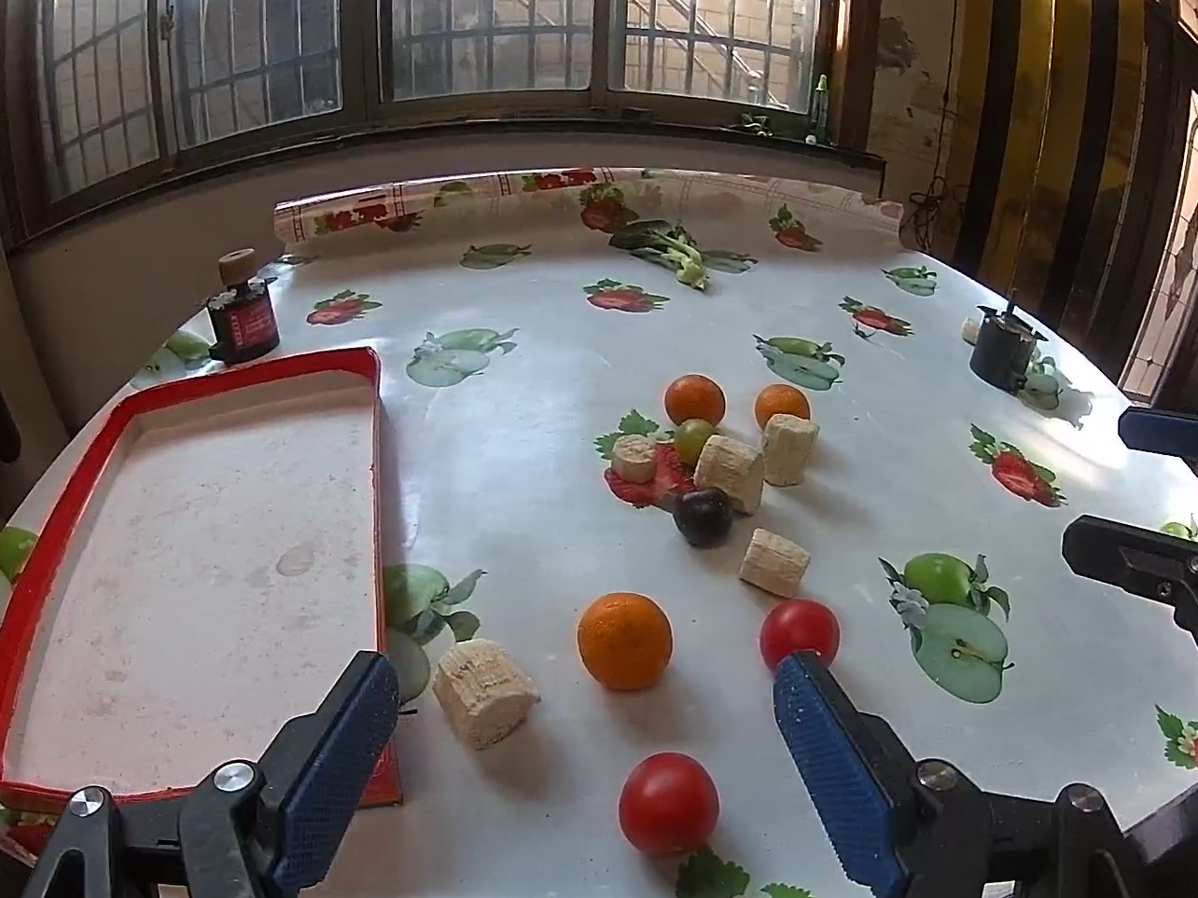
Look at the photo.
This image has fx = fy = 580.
### Which way in the image should the orange @ (625, 639) be dragged so it ends up nearer the green fruit @ (937, 575), left or right?
(1) left (2) right
(2)

### If something struck the green fruit @ (937, 575) on its left as seen in the photo, would the green fruit @ (937, 575) move toward the middle or the edge of the frame?
(1) the edge (2) the middle
(1)

